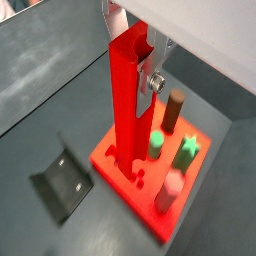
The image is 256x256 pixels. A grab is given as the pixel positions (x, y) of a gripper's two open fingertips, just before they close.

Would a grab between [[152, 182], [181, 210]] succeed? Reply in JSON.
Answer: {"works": true}

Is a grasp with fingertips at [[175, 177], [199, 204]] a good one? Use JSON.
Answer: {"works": false, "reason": "finger_hits_object"}

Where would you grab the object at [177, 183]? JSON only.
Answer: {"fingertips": [[158, 177], [181, 202]]}

